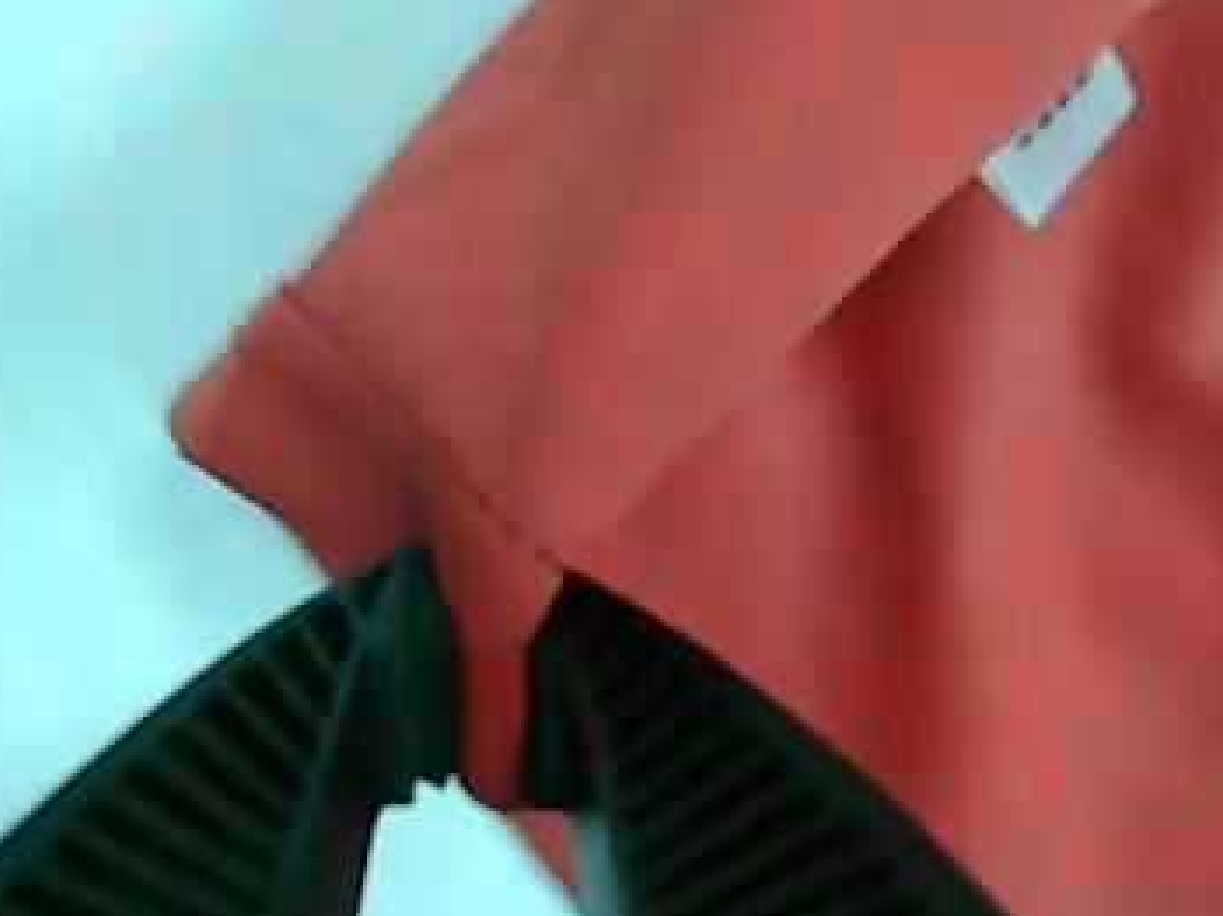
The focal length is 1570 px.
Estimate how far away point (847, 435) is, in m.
0.18
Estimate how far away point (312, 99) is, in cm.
18.0
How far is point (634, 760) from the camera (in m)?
0.11
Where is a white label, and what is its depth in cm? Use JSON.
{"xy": [1064, 138], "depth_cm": 17.1}
